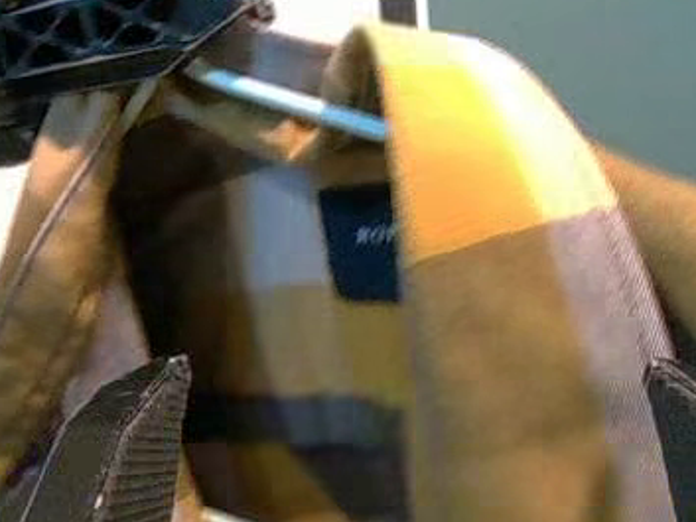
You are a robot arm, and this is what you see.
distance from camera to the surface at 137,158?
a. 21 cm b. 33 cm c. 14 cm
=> a.
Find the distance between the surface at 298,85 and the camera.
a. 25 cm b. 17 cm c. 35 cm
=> b.
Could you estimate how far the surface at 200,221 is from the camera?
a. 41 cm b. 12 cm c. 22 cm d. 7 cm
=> c.
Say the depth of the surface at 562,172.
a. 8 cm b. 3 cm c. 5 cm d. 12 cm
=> d.
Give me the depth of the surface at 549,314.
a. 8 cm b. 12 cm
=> b.
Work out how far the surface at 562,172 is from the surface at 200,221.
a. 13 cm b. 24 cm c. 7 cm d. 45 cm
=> a.
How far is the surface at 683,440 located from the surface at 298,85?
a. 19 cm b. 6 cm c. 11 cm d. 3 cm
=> c.
